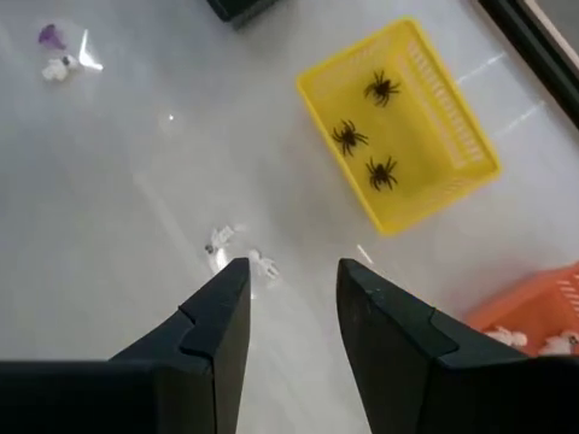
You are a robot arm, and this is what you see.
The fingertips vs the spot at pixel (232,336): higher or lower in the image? higher
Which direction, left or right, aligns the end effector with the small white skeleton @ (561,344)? right
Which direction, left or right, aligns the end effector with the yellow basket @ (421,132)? right
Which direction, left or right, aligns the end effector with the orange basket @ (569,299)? right
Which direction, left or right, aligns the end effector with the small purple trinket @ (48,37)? left
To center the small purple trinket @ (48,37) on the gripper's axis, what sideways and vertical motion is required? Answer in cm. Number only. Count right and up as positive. -23.2, 8.5
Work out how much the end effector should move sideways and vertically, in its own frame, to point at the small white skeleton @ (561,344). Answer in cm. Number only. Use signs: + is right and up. 25.2, -17.3
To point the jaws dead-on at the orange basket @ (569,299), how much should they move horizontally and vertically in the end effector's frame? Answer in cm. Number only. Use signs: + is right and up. 26.4, -13.9
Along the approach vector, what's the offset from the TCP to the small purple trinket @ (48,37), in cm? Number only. 34.3
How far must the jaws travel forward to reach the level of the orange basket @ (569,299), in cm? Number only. 20.8
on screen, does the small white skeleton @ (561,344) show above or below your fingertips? below
